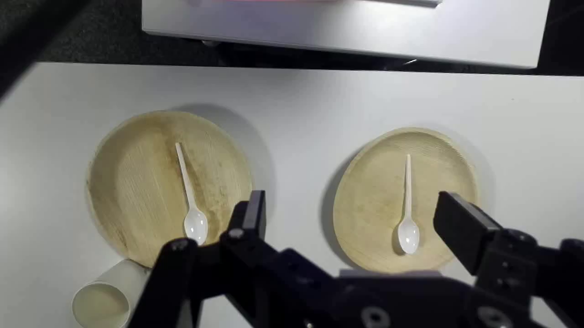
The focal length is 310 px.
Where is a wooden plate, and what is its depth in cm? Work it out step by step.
Position in the image: (137, 198)
Opposite edges: (92, 211), (242, 153)
Size in pixels = sqrt((242 - 92)^2 + (211 - 153)^2) = 161 px
Actual size: about 24.6 cm
Distance = focal length * actual size / size in pixels = 310 * 24.6 / 161 = 47.4 cm
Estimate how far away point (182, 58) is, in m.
1.195
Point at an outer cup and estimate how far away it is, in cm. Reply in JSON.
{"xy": [106, 299], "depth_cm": 47.3}
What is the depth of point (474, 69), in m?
0.512
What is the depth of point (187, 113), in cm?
45.6
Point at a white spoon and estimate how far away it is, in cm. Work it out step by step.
Position in the image: (408, 231)
Opposite edges: (408, 154), (408, 253)
Size in pixels = 253 - 154 = 99 px
Actual size: about 16.7 cm
Distance = focal length * actual size / size in pixels = 310 * 16.7 / 99 = 52.3 cm
